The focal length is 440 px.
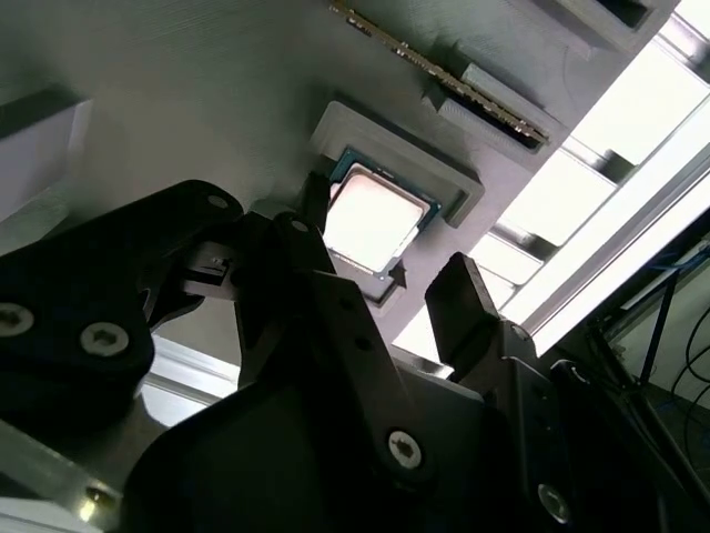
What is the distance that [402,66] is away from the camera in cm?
13.4

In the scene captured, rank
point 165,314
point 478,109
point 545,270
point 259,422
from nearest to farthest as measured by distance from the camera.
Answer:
point 259,422
point 165,314
point 478,109
point 545,270

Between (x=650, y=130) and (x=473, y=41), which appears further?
(x=650, y=130)

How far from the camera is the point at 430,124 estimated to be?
0.144 m

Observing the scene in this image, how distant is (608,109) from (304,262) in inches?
4.67

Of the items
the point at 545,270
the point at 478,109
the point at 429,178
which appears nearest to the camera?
the point at 478,109

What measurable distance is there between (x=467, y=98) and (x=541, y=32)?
3.6 centimetres

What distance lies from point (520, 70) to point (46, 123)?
14.3 centimetres

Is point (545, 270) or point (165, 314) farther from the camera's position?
point (545, 270)

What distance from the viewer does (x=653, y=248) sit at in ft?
0.582

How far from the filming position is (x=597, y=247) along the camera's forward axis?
0.587 feet

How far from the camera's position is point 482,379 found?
0.112 metres

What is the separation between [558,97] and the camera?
13.9 cm

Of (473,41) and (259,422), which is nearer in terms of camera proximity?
(259,422)

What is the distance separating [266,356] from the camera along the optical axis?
0.322 ft

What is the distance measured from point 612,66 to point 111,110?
16.0cm

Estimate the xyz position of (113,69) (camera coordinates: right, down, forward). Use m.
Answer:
(-0.075, -0.060, 0.136)

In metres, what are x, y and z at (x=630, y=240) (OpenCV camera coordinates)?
(0.112, -0.009, 0.176)

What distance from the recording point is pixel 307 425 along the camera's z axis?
0.234 feet

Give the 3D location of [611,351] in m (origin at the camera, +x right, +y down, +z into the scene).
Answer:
(0.649, 0.222, 1.096)

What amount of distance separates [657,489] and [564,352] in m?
1.158

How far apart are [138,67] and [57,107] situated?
2.7 centimetres

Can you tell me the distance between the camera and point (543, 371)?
4.37 inches
